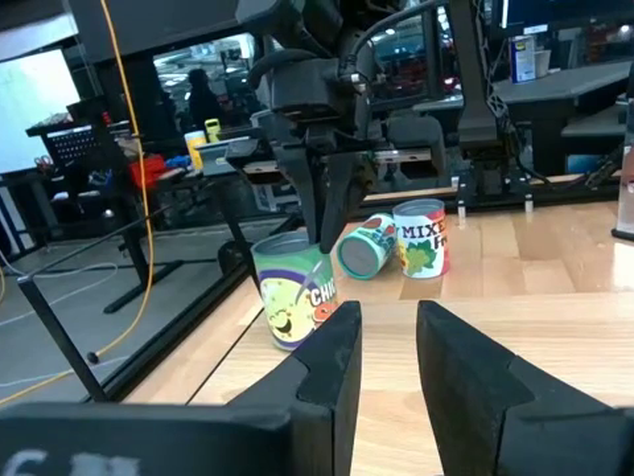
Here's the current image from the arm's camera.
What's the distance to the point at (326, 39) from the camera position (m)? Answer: about 0.336m
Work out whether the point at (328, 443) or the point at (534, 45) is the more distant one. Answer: the point at (534, 45)
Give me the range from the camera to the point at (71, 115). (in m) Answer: about 2.232m
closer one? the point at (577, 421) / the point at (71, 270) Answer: the point at (577, 421)
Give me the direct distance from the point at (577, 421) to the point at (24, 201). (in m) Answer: about 4.894m
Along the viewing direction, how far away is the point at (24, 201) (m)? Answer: about 4.104m
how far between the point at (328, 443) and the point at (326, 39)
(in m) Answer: about 0.336m
